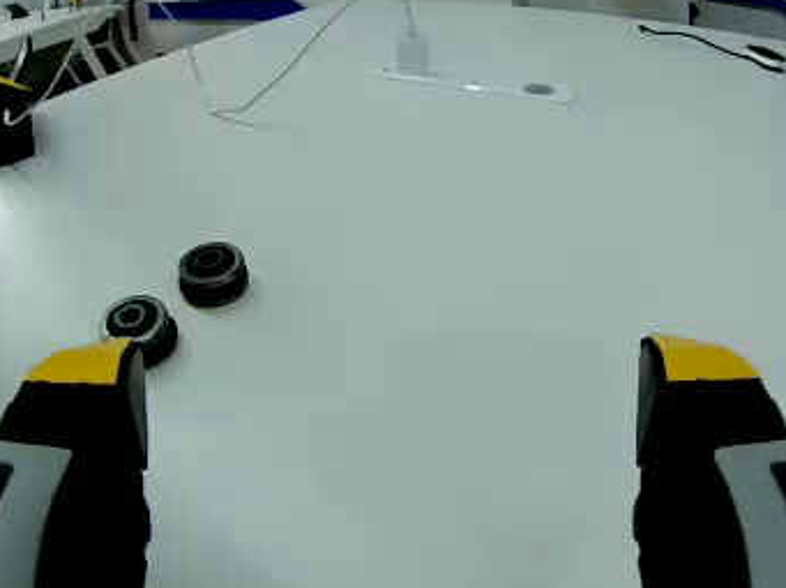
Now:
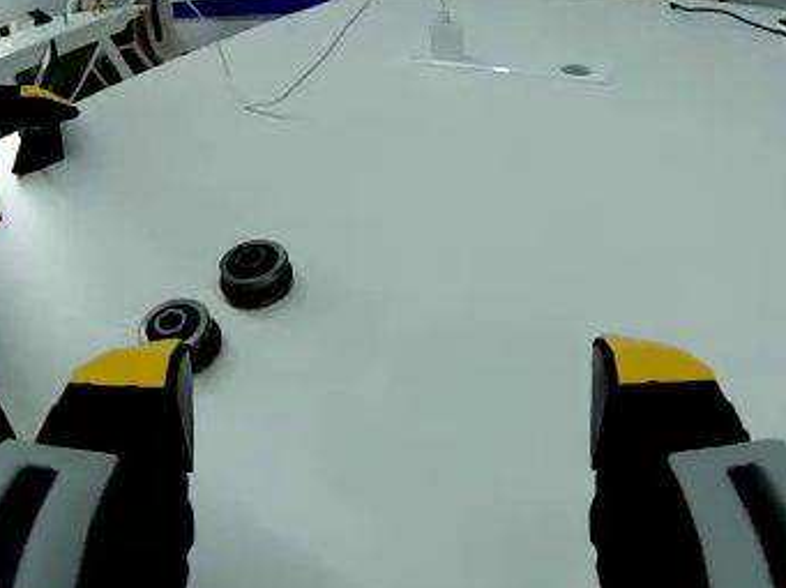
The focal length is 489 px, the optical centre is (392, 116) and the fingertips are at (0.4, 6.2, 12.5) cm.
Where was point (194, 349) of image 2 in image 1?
[147, 346]
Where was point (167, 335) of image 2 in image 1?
[125, 330]
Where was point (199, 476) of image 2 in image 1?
[154, 473]
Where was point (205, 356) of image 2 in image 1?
[160, 352]
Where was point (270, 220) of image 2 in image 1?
[234, 224]
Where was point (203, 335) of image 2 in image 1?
[159, 332]
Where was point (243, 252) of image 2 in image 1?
[201, 253]
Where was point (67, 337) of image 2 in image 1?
[31, 333]
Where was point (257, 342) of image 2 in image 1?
[213, 341]
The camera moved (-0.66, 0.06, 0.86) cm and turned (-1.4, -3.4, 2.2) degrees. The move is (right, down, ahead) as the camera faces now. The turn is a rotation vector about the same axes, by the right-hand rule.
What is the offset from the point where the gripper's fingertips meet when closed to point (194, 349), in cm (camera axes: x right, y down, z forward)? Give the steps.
In image 1: (147, 346)
Lens distortion: too large to triangulate
Depth by eye ≈ 20.4 cm
Right of the camera ≈ -9.6 cm
Down from the camera ≈ 11.3 cm
From the fingertips = (right, down, depth) − fingertips = (-9.6, 11.3, 20.4) − (0.4, 6.2, 12.5) = (-10.0, 5.1, 7.9) cm
Would closing now pinch that exact spot? no
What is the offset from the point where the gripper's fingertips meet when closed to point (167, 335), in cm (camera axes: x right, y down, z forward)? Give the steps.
In image 1: (125, 330)
Lens distortion: too large to triangulate
Depth by eye ≈ 20.7 cm
Right of the camera ≈ -11.2 cm
Down from the camera ≈ 10.9 cm
From the fingertips = (right, down, depth) − fingertips = (-11.2, 10.9, 20.7) − (0.4, 6.2, 12.5) = (-11.6, 4.7, 8.2) cm
Would closing now pinch that exact spot? no
